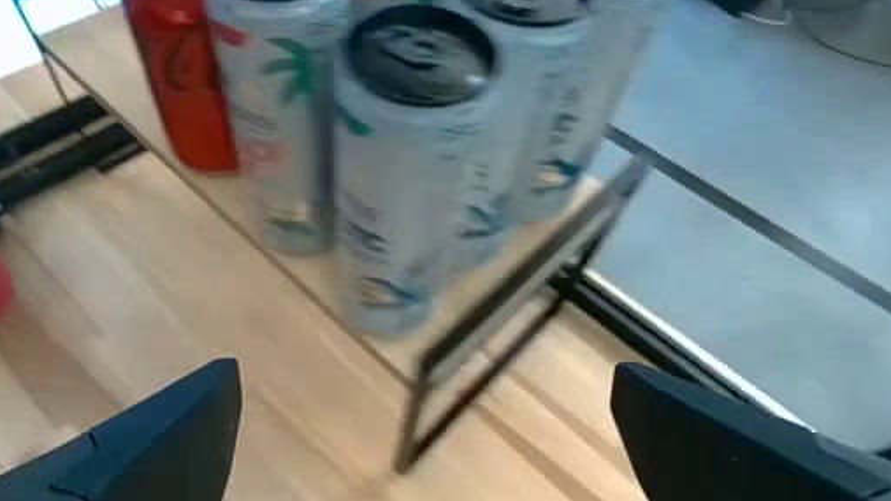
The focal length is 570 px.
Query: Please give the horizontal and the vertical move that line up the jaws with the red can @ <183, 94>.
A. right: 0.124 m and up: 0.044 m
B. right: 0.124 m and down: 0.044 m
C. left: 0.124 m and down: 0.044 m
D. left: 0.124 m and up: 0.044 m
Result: D
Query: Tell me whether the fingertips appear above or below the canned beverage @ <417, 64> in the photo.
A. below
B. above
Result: A
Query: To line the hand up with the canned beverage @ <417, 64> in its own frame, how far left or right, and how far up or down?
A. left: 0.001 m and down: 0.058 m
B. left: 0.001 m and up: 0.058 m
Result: B
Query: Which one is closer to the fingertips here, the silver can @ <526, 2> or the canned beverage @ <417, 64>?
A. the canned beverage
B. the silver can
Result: A
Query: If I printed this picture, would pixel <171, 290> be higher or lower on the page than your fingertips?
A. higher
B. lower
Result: A
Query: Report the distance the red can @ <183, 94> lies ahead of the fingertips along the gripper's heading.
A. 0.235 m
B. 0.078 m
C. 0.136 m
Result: A
